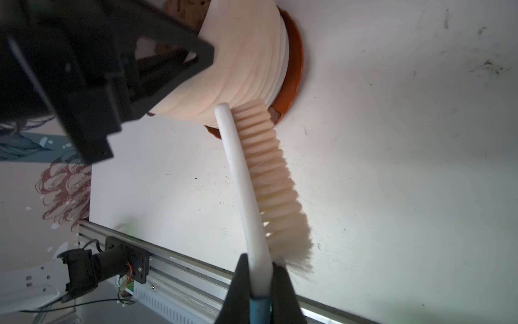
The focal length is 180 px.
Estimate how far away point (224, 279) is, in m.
0.34
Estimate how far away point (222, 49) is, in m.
0.16
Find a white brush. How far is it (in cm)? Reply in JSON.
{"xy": [279, 242], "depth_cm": 8.6}
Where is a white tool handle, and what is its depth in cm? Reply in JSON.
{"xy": [259, 260], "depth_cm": 7.6}
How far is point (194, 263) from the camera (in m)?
0.38
